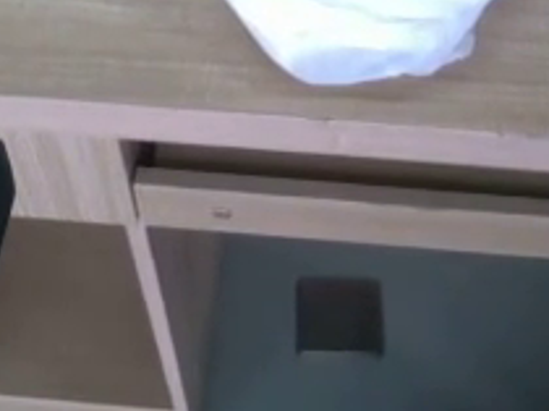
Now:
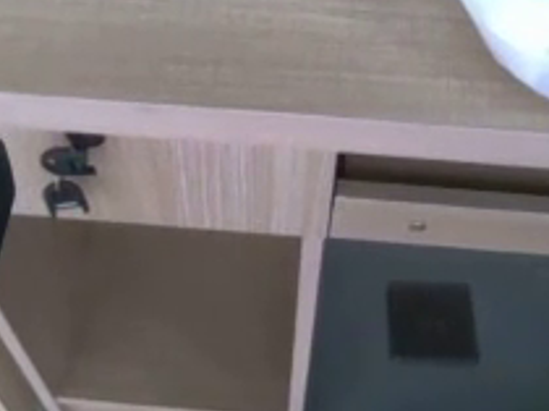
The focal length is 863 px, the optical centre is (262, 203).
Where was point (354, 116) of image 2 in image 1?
[114, 102]
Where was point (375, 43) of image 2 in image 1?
[147, 30]
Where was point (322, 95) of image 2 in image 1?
[85, 81]
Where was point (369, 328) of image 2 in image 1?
[276, 323]
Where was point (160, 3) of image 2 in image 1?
out of view
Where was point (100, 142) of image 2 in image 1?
out of view
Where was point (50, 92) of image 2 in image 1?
out of view
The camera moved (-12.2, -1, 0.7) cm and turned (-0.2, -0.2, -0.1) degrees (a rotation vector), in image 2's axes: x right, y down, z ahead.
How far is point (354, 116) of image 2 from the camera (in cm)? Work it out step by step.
Match in image 1: (114, 102)
Lens distortion: small
Without the rotation = (114, 102) rotated by (0.2, 0.2, 0.1) degrees = (117, 99)
Parallax in x = 117 - 354 = -237 px
Pixels from centre = 117 - 262 = -145 px
Depth = (focal length × move right - pixels from centre × move ahead) / parallax = (863 × (-12.2) - (-145) × 0.7) / (-237) = (-10528.6 - (-101.5)) / (-237) = -10427.1 / (-237) = 44.0 cm
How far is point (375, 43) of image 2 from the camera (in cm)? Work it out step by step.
Match in image 1: (147, 30)
Lens distortion: small
Without the rotation = (147, 30) rotated by (0.2, 0.2, 0.1) degrees = (150, 27)
Parallax in x = 150 - 375 = -225 px
Pixels from centre = 150 - 262 = -112 px
Depth = (focal length × move right - pixels from centre × move ahead) / parallax = (863 × (-12.2) - (-112) × 0.7) / (-225) = (-10528.6 - (-78.4)) / (-225) = -10450.2 / (-225) = 46.4 cm
